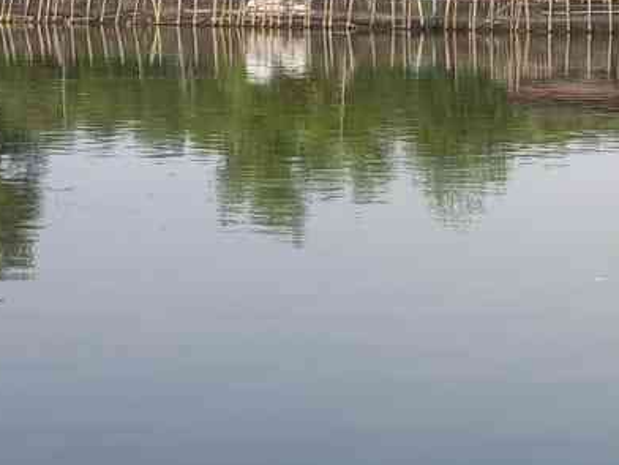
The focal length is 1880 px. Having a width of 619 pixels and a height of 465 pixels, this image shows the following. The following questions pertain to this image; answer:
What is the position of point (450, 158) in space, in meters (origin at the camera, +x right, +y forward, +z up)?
(1.93, 25.62, 1.01)

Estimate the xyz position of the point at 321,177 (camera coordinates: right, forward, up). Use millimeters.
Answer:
(150, 23404, 686)

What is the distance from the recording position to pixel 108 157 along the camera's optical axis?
25608mm

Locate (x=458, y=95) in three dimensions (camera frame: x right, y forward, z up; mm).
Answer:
(2936, 36815, 2693)

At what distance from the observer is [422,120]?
31223 millimetres

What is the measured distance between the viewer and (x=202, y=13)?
66.3 meters

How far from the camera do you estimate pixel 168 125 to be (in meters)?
30.1

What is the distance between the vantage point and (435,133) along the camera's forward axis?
29.1 meters

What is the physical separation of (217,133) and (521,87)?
38.6 feet

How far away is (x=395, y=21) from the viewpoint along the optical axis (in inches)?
2434

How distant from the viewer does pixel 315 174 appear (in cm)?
2372

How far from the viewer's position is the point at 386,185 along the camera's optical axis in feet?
74.3

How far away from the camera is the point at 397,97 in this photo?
3614 cm
